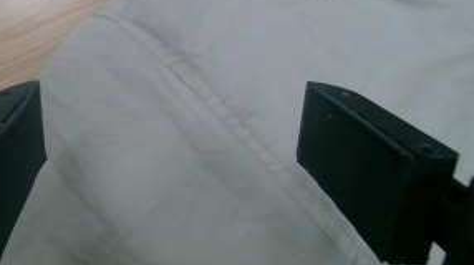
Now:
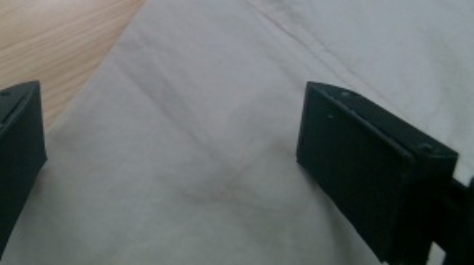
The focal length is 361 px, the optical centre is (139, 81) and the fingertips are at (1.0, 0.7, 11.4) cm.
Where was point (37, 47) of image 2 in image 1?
out of view
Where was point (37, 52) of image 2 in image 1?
out of view
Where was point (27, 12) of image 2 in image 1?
out of view
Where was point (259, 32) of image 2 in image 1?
[159, 86]
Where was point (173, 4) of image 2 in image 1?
[79, 56]
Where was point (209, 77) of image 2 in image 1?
[105, 134]
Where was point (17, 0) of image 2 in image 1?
out of view
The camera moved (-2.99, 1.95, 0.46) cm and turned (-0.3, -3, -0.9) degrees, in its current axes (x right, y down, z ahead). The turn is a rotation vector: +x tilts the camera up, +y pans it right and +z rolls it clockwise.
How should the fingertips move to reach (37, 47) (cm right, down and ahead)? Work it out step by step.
In image 1: out of view, so can't triangulate
Depth ≈ 13.6 cm
Right of the camera = (x − centre x) × depth ÷ focal length = (37 − 139) × 13.6 ÷ 361 = -3.8 cm
Down from the camera = (y − centre y) × depth ÷ focal length = (47 − 81) × 13.6 ÷ 361 = -1.3 cm
From the fingertips = (right, down, depth) − fingertips = (-3.8, -1.3, 13.6) − (1.0, 0.7, 11.4) = (-4.8, -2.0, 2.2) cm
If I closed now, would that point be between the fingertips? no
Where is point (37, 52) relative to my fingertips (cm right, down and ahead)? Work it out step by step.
In image 1: out of view, so can't triangulate
Depth ≈ 13.5 cm
Right of the camera = (x − centre x) × depth ÷ focal length = (37 − 139) × 13.5 ÷ 361 = -3.8 cm
Down from the camera = (y − centre y) × depth ÷ focal length = (52 − 81) × 13.5 ÷ 361 = -1.1 cm
From the fingertips = (right, down, depth) − fingertips = (-3.8, -1.1, 13.5) − (1.0, 0.7, 11.4) = (-4.8, -1.8, 2.1) cm
If I closed now, would that point be between the fingertips? no
